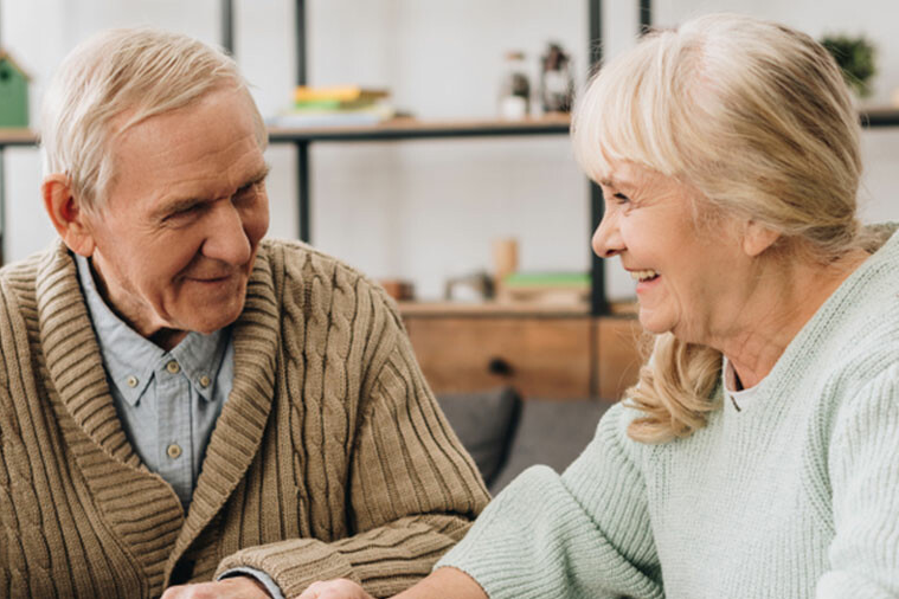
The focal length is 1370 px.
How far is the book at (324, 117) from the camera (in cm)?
368.8
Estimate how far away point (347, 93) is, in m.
3.71
